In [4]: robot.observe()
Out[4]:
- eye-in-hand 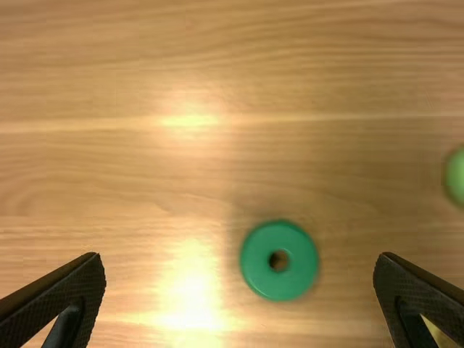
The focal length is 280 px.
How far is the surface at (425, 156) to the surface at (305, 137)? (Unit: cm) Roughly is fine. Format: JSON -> {"result_cm": 10}
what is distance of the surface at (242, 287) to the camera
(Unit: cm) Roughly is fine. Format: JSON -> {"result_cm": 22}
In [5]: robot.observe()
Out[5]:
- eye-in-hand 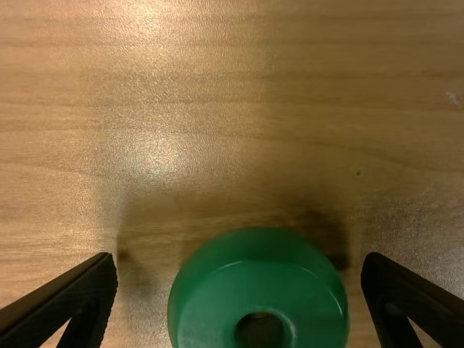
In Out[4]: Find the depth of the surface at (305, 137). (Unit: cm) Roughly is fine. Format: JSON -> {"result_cm": 23}
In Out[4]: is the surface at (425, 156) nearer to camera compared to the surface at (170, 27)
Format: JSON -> {"result": true}
